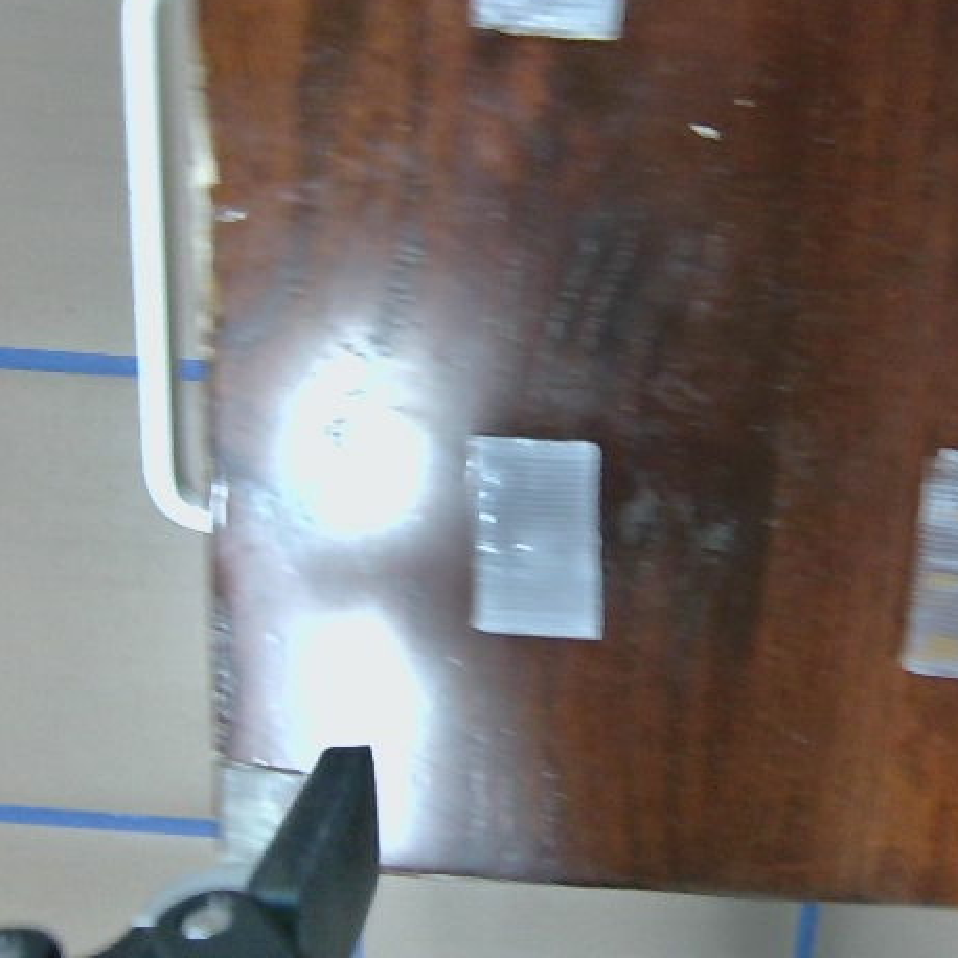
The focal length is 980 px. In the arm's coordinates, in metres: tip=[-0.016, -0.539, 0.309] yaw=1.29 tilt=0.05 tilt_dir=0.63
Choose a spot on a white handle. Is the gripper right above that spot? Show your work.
White handle: pixel (137, 59)
Where the gripper would land: (622, 518)
Gap right in the picture ≈ -0.142 m
Gap up in the picture ≈ 0.125 m
Picture right, in the arm's axes = (cos(yaw), sin(yaw)) = (cos(1.29), sin(1.29)) = (0.277, 0.961)
Picture up, in the arm's axes = (-sin(yaw), cos(yaw)) = (-0.961, 0.277)
Move = gap right * picture right + gap up * picture up = -0.142 * (0.277, 0.961) + 0.125 * (-0.961, 0.277) = (-0.159, -0.102) m
New position = tip + move = (-0.016, -0.539) + (-0.159, -0.102) = (-0.175, -0.641) m
Length of the move = sqrt((-0.159)^2 + (-0.102)^2) = 0.189 m
Lined up (within 0.02 m)? 0.189 >= 0.02, so no
